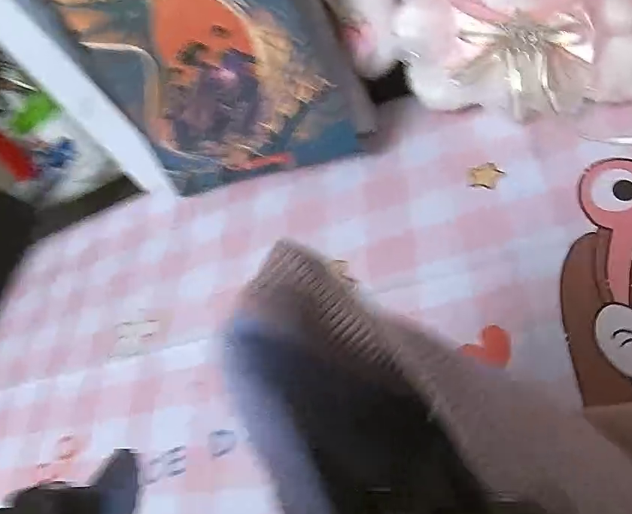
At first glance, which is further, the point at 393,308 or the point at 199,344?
the point at 199,344

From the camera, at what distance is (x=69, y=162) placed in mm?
522

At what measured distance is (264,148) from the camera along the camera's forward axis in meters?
0.37

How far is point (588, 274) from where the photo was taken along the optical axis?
23.4 cm

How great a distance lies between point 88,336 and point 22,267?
0.621 ft

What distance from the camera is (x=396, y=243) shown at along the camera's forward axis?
298 mm

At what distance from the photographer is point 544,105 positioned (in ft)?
0.94

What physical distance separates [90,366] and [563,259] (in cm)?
29.8

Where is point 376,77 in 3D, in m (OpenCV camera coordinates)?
(0.042, -0.115, 0.349)

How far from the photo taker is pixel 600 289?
0.742 ft

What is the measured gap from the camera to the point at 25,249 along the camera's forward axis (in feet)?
1.72

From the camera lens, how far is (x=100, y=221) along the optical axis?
479 mm

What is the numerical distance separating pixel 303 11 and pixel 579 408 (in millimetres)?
248

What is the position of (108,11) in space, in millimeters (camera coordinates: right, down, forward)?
(-131, -170, 337)

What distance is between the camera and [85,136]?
1.639ft

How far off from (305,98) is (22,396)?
29.5cm

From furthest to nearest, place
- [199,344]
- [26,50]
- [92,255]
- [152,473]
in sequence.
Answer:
[92,255] → [26,50] → [199,344] → [152,473]

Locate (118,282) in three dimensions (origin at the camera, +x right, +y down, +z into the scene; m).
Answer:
(-0.147, 0.017, 0.402)

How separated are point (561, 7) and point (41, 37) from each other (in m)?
0.34

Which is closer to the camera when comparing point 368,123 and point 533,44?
point 533,44

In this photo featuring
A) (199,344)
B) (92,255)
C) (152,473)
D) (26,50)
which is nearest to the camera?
(152,473)

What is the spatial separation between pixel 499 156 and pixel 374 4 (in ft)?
0.37

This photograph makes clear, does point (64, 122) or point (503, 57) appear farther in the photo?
point (64, 122)
